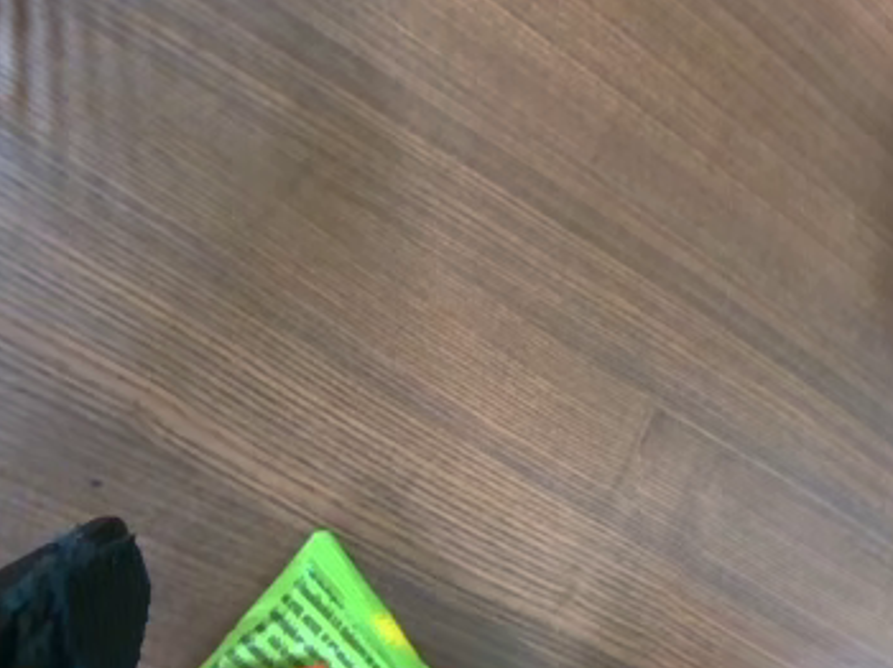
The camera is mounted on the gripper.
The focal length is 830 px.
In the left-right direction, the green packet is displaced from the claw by seven centimetres left.
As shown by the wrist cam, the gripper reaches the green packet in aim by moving down.
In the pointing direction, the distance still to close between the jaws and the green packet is ten centimetres.
